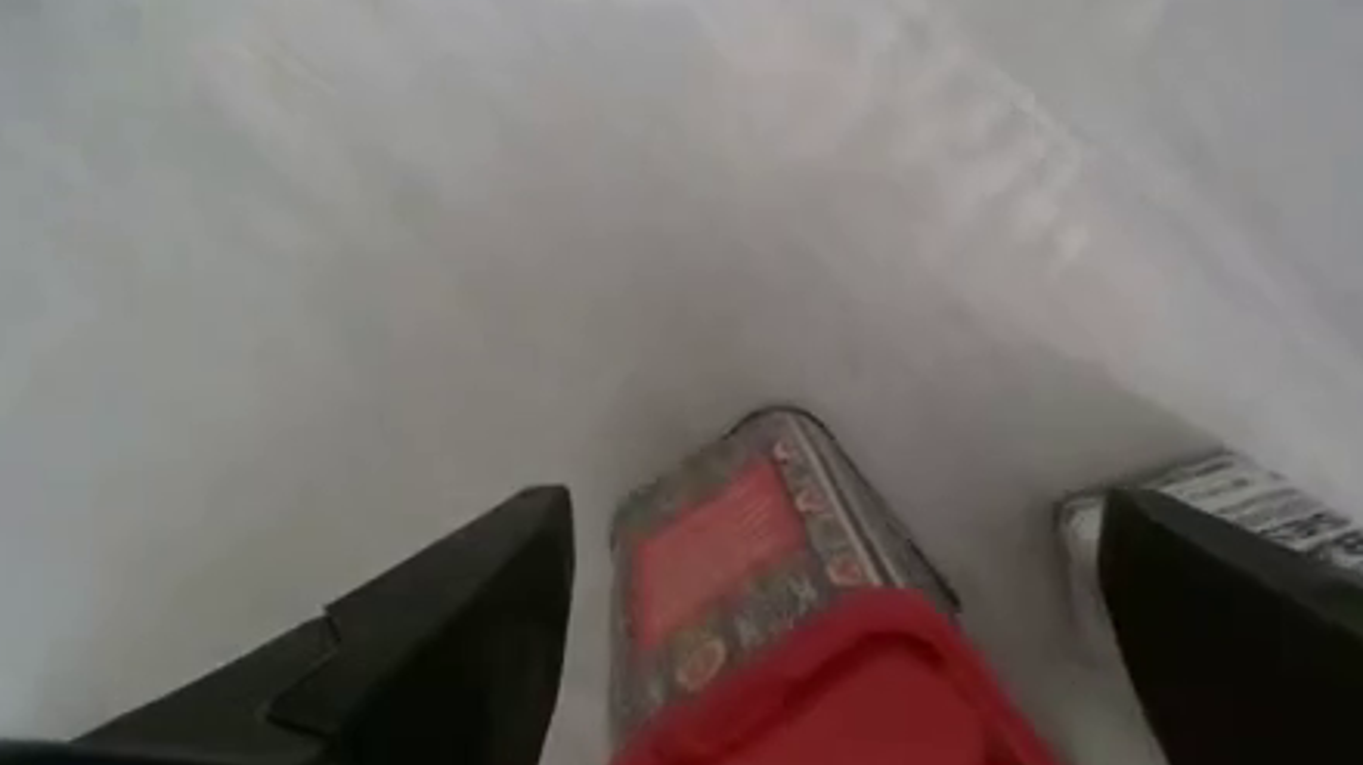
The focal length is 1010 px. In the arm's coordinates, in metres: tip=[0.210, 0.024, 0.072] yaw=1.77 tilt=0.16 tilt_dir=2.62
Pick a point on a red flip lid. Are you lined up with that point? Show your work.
Red flip lid: pixel (800, 679)
Going straight down, the gripper lands at: (759, 361)
Gap right in the picture ≈ -0.006 m, after correcting for the viewing angle (in raw pixels, the point is right of the landing spot)
Gap up in the picture ≈ -0.014 m
Picture right, in the arm's axes = (cos(yaw), sin(yaw)) = (cos(1.77), sin(1.77)) = (-0.198, 0.980)
Picture up, in the arm's axes = (-sin(yaw), cos(yaw)) = (-0.980, -0.198)
Move = gap right × picture right + gap up × picture up = -0.006 × (-0.198, 0.980) + (-0.014) × (-0.980, -0.198) = (0.015, -0.003) m
New position = tip + move = (0.210, 0.024) + (0.015, -0.003) = (0.225, 0.021) m
Length of the move = √(0.015² + (-0.003)²) = 0.015 m
Lined up (within 0.02 m)? 0.015 < 0.02, so yes
